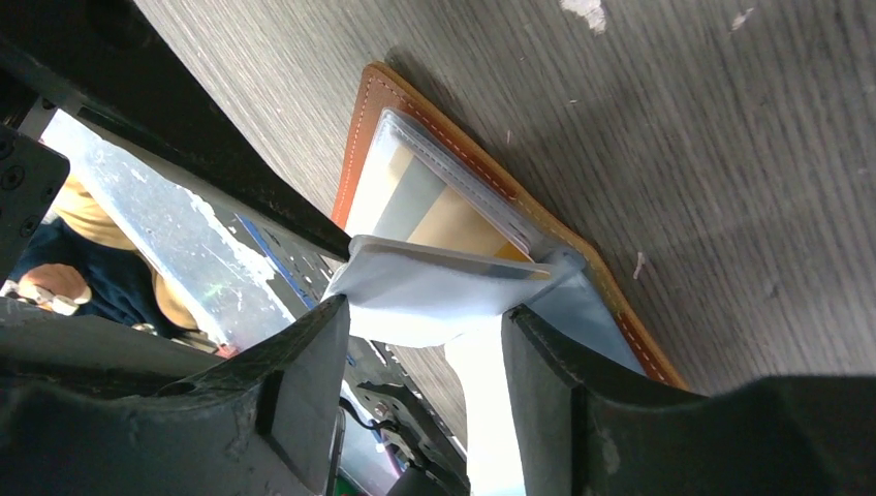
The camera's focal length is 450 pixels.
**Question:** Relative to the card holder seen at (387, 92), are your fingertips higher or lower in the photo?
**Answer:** lower

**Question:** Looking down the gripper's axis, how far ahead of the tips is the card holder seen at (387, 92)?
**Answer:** approximately 4.1cm

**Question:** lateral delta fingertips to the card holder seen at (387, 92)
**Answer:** 1.0cm to the left

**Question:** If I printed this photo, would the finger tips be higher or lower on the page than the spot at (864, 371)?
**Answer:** higher

